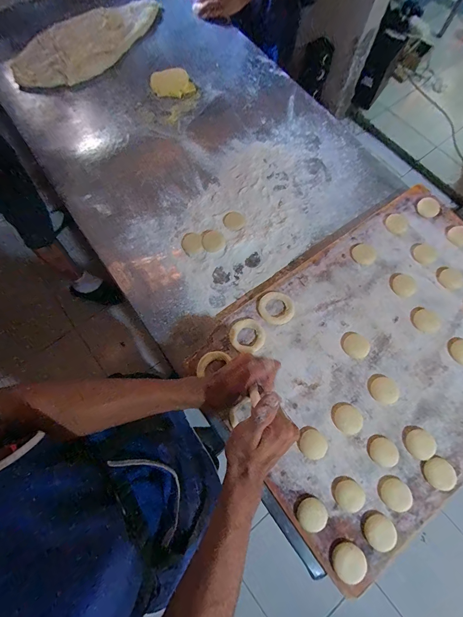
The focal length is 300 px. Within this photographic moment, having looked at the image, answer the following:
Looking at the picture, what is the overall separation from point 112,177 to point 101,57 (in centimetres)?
39.6

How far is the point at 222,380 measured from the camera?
38.9 cm

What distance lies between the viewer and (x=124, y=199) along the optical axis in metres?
0.640

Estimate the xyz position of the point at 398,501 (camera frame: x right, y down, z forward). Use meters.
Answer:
(0.243, 0.281, 0.431)

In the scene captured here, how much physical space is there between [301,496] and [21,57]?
46.47 inches

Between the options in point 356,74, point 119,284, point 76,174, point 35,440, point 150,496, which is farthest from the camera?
point 356,74

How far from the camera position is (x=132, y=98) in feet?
2.393

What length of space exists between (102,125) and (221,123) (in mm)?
282

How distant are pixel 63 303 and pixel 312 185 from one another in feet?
1.828

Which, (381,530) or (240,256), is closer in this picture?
(381,530)

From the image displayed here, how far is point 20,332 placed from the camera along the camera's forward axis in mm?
426

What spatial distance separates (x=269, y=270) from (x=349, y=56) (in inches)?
72.31

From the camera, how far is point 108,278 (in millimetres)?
567

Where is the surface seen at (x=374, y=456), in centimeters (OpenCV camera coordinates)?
(22.0, 22.8, 45.7)

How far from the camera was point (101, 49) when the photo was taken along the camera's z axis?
30.84 inches

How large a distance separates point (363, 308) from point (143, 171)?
1.812 feet

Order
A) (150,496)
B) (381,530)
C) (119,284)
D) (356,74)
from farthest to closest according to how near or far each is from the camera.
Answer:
(356,74) → (119,284) → (381,530) → (150,496)

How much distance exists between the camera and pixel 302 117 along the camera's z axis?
0.731 metres

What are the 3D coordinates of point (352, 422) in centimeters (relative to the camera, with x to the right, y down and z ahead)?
(19.2, 18.1, 47.0)

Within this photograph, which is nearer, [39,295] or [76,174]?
[39,295]

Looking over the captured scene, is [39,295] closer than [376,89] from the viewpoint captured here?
Yes

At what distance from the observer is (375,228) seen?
0.599 metres

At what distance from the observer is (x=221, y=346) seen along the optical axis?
51.7 centimetres
